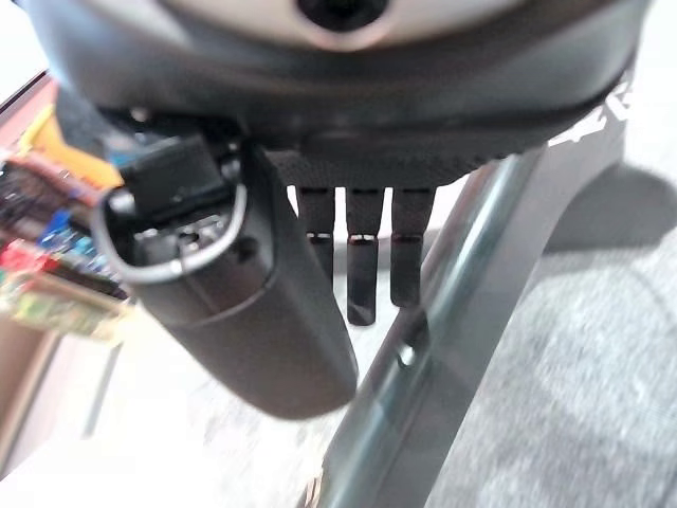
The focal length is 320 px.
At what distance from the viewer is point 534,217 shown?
0.176 meters

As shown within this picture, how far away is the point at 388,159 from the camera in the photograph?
63 mm

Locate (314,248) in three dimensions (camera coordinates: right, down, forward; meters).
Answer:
(-0.009, -0.006, 0.120)

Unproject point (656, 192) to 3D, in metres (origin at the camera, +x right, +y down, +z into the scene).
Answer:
(0.167, -0.038, 0.163)

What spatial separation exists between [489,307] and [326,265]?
9.9cm

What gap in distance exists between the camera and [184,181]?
56 millimetres

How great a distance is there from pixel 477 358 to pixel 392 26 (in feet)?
0.502

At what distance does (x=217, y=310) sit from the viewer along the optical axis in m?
0.061

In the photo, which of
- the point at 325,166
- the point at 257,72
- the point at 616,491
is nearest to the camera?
the point at 257,72

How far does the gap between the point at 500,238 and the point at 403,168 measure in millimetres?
127

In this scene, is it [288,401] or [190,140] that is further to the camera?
[288,401]

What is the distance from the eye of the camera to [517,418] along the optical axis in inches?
5.92

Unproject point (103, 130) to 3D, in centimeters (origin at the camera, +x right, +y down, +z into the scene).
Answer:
(-4.0, -2.3, 5.3)

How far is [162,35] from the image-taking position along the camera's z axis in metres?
0.043

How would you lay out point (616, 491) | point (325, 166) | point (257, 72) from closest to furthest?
point (257, 72), point (325, 166), point (616, 491)

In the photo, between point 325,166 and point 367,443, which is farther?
point 367,443

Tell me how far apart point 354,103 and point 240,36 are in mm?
19

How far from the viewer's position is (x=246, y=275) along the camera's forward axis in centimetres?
6.1

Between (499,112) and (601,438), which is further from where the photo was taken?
(601,438)

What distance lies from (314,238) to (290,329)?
5.0 centimetres

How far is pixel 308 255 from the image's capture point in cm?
7.8

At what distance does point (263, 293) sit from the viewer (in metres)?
0.065

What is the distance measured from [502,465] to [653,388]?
0.233 feet
